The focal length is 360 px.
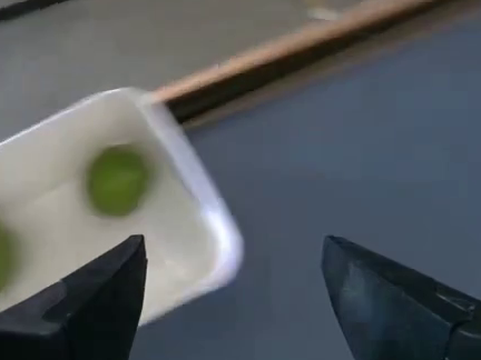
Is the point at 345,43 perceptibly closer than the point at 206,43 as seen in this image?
Yes

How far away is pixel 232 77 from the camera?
32.4 cm

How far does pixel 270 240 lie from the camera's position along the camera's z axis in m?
0.289

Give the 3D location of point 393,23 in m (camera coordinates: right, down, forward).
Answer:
(0.149, -0.153, 0.372)

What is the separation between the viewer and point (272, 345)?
0.263 m

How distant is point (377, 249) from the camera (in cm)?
29.7

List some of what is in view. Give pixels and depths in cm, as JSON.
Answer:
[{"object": "white tub", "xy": [56, 208], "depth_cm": 27.0}]

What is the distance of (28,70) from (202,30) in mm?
681

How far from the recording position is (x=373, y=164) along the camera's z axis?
322 millimetres

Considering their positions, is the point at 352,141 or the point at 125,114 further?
the point at 352,141

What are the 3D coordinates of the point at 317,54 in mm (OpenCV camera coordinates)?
(70, -119, 350)

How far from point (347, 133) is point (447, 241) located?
0.119 metres

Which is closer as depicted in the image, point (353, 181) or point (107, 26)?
point (353, 181)

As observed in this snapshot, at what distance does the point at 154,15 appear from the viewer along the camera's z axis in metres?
1.422

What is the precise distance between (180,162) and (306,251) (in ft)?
0.409

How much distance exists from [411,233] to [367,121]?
0.341 feet

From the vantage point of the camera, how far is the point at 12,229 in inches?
10.03

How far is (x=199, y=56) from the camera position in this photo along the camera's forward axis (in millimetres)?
1379
